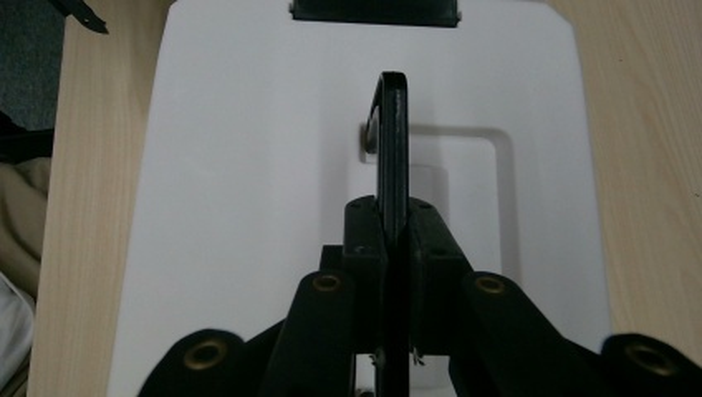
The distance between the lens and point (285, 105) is 12.6 centimetres.
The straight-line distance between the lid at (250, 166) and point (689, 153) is 36.4 centimetres.
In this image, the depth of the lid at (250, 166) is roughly 11.8 centimetres.
